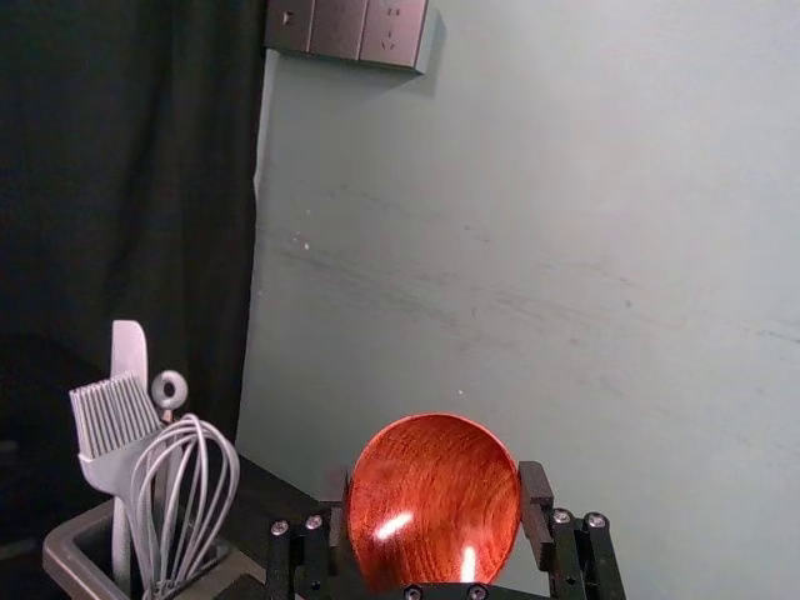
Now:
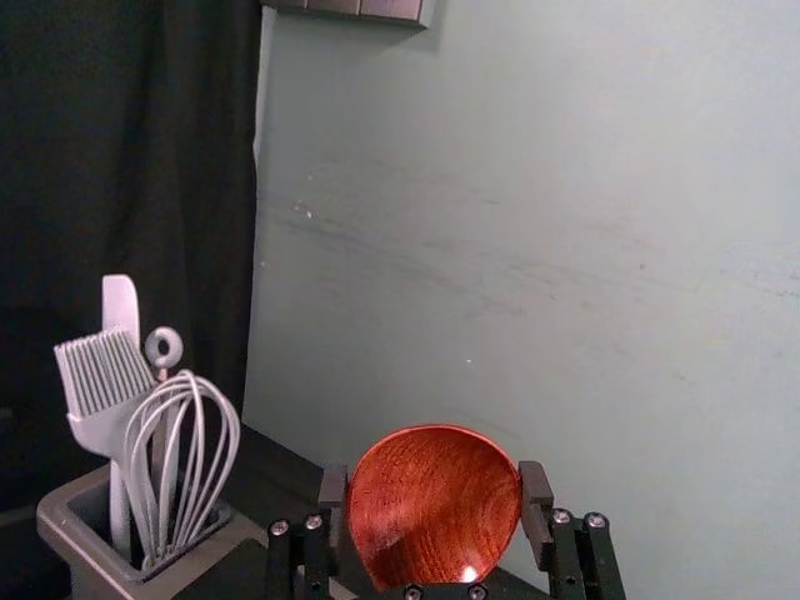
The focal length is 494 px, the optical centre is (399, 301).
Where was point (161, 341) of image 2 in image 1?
[168, 384]
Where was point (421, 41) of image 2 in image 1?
[417, 86]
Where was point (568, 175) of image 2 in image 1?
[556, 215]
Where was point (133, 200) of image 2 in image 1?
[135, 231]
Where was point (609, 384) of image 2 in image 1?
[597, 418]
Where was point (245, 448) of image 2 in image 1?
[239, 479]
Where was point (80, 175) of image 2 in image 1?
[85, 207]
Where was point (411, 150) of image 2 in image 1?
[407, 188]
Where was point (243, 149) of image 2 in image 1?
[243, 183]
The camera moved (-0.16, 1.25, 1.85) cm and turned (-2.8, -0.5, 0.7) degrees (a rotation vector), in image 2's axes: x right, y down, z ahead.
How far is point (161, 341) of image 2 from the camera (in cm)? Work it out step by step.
Match in image 1: (168, 384)
Lens distortion: small
Corrected for the turn = (168, 384) rotated by (2.8, 0.5, -0.7) degrees = (176, 362)
Shift in y = 362 - 341 = 21 px
Pixels from centre = 362 - 301 = 61 px
Depth = (focal length * move down - pixels from centre * move ahead) / shift = (494 * 1.25 - 61 * 1.85) / 21 = (617.5 - 112.85) / 21 = 504.65 / 21 = 24.0 cm
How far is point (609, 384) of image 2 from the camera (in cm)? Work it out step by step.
Match in image 1: (597, 418)
Lens distortion: small
Corrected for the turn = (597, 418) rotated by (2.8, 0.5, -0.7) degrees = (601, 391)
Shift in x = 601 - 609 = -8 px, too small to triangulate
Depth by eye: about 65.2 cm
